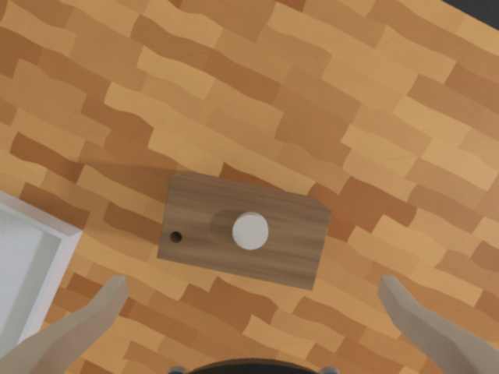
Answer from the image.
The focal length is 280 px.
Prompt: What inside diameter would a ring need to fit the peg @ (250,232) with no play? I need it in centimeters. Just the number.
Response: 1.9

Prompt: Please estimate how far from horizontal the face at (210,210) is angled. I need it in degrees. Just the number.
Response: 0

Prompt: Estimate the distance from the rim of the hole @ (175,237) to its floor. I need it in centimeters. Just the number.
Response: 1.1

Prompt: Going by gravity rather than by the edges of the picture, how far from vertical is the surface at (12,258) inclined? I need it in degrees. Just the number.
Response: 90

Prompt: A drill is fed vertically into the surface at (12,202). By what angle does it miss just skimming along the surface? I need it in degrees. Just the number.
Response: 0

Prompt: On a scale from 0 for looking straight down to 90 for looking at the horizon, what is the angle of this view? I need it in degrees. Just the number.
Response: 7

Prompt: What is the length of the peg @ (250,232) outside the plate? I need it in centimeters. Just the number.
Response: 0.7

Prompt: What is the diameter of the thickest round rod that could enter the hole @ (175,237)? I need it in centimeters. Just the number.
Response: 0.7

